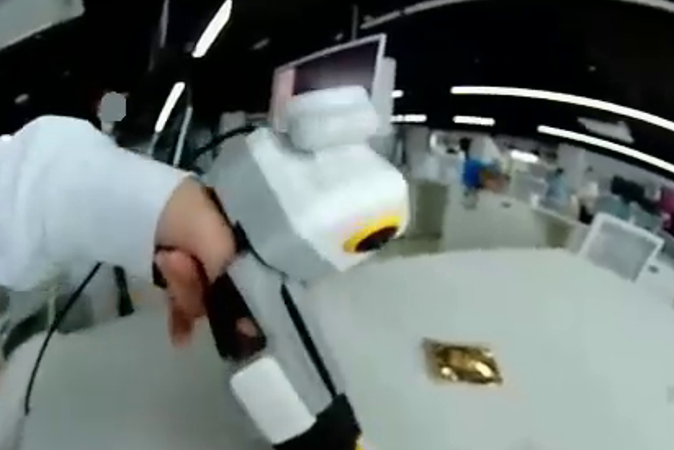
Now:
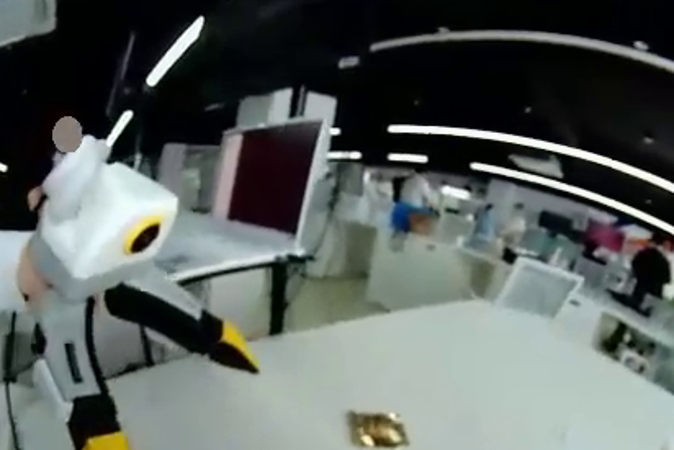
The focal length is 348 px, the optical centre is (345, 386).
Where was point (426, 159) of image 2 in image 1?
[492, 122]
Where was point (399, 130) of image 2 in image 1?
[463, 91]
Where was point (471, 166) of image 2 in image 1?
[540, 129]
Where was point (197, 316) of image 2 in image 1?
moved
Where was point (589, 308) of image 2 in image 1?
[668, 276]
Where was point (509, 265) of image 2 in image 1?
[587, 225]
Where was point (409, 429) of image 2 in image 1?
[501, 366]
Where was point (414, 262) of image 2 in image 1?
[489, 219]
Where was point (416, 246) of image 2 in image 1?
[490, 203]
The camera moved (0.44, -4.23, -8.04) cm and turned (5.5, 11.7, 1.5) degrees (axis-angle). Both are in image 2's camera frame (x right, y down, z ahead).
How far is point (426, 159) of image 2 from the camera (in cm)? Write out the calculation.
In image 1: (492, 122)
Lens distortion: too large to triangulate
Depth ≈ 362.2 cm
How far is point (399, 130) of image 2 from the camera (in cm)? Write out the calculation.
In image 1: (463, 91)
Lens distortion: too large to triangulate
Depth ≈ 347.7 cm
